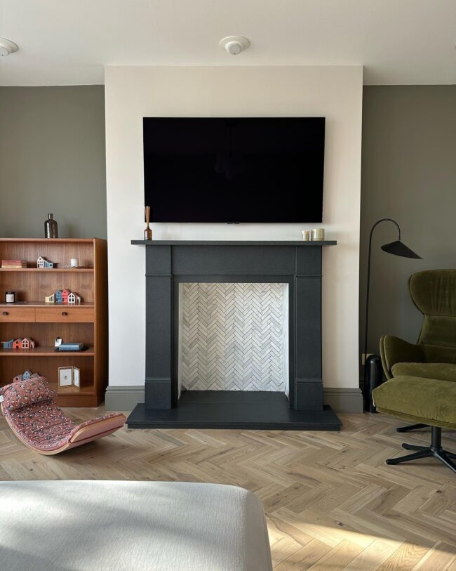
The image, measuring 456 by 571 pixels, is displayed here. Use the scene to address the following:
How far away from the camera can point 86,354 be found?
3594 millimetres

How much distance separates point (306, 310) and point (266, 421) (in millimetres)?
852

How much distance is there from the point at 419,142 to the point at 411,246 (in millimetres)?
861

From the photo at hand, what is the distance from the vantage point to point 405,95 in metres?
3.80

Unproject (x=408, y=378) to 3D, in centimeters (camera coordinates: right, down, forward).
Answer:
(102, 53, 261)

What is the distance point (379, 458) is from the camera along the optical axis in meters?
2.68

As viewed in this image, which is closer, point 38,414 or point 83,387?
point 38,414

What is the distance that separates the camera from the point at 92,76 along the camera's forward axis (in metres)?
3.69

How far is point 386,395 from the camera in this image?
2.52m

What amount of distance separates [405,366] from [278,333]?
111cm

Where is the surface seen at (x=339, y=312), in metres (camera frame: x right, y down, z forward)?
(0.86, 0.20, 3.53)

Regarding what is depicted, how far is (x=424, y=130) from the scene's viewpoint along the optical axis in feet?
12.5

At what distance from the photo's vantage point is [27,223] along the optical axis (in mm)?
3977

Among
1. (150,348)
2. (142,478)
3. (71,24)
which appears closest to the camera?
(142,478)

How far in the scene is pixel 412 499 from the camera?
2.21 m

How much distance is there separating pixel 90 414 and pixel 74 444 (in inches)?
34.0

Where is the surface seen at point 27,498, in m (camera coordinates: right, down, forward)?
(-0.44, 0.47, 1.01)

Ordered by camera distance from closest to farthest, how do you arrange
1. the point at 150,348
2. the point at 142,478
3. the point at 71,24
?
1. the point at 142,478
2. the point at 71,24
3. the point at 150,348

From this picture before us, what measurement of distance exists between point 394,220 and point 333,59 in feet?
4.46

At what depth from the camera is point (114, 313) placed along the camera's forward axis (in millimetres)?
3578

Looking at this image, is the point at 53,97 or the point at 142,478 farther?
the point at 53,97

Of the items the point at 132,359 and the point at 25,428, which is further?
the point at 132,359

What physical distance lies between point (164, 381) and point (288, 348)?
961 mm
